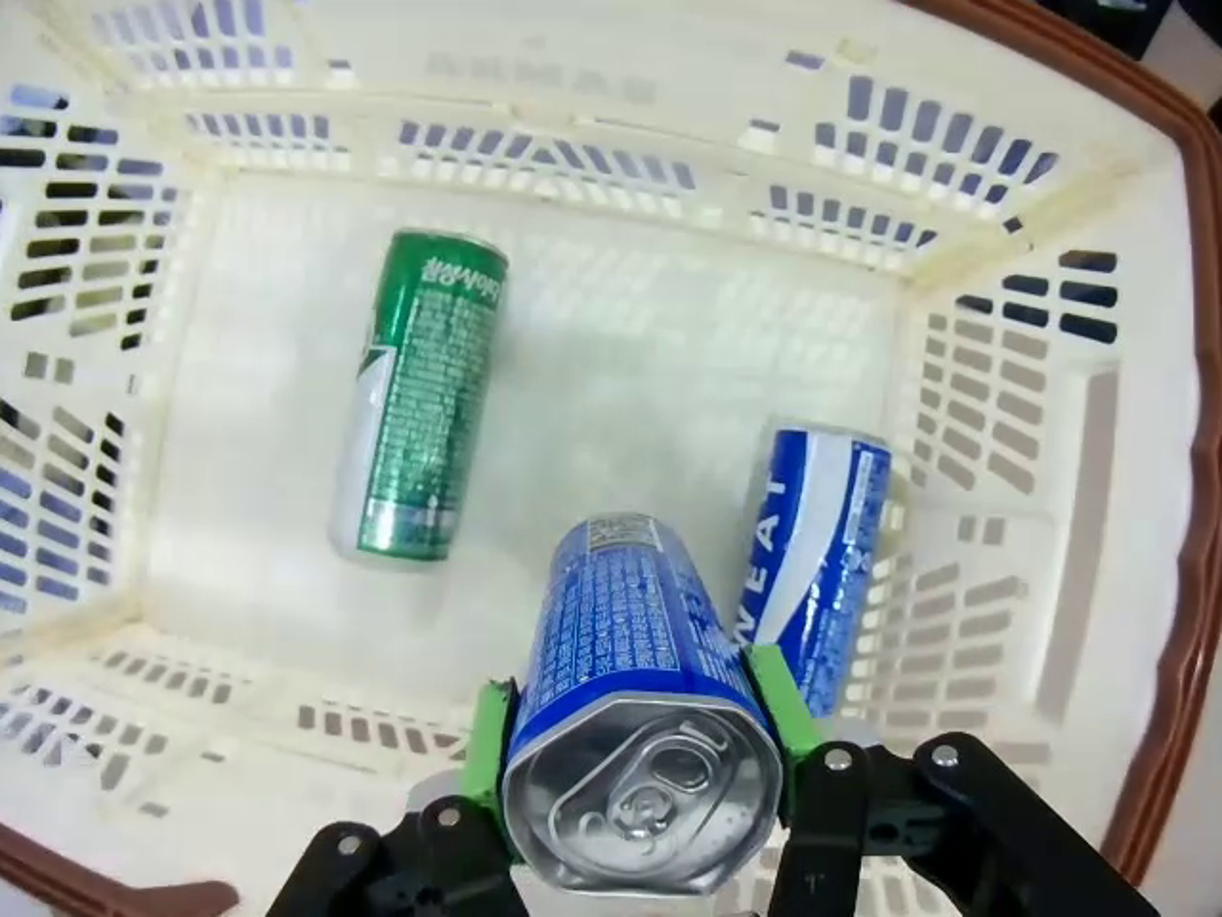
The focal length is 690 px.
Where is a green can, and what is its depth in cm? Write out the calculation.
Location: (421, 419)
Edges: (385, 554), (454, 236)
Apparent size = √((454 - 385)² + (554 - 236)²) = 325 px
True size ≈ 12.6 cm
Depth = focal length × true size / apparent size = 690 × 12.6 / 325 = 26.8 cm
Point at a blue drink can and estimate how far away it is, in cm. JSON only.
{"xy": [638, 700], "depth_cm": 10.0}
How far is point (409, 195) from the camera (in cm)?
30.4
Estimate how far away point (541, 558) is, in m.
0.305
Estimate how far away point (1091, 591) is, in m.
0.166
